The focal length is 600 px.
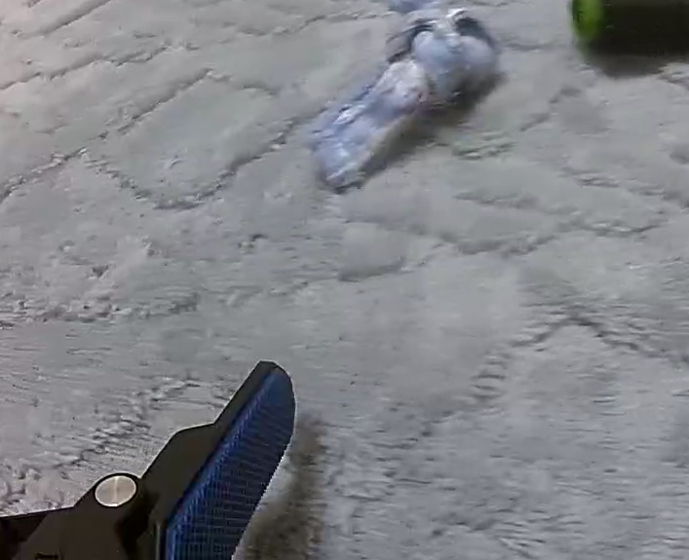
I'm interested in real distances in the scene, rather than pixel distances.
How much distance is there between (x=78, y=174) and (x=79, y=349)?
0.071 metres

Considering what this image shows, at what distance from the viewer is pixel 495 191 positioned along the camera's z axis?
0.538ft

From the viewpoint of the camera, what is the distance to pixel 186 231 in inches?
6.91

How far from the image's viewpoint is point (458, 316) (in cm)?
14.5

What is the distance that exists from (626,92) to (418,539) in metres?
0.153

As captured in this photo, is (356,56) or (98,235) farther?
(356,56)

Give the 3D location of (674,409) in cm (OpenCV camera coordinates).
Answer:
(7.2, 3.1, 11.9)

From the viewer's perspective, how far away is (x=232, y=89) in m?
0.213

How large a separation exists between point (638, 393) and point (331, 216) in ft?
0.310

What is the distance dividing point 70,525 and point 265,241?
105mm

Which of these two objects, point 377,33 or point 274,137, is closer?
point 274,137

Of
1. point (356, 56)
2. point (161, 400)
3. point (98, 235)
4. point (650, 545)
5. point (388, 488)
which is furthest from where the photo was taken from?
point (356, 56)

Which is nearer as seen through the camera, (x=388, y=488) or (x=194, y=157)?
(x=388, y=488)

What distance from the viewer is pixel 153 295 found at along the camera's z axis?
0.164 m

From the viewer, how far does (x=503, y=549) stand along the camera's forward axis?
0.112m

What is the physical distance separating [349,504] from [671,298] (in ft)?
0.302

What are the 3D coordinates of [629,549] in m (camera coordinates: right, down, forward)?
(0.054, 0.058, 0.105)

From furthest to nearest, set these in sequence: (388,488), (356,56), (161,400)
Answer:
(356,56) > (161,400) > (388,488)

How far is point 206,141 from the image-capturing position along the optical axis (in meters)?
0.197

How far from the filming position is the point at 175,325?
0.515 ft

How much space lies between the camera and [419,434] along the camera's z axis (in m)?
0.130

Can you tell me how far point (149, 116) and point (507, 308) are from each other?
0.483ft

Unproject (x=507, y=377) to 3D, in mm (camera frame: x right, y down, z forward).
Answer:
(36, 23, 134)
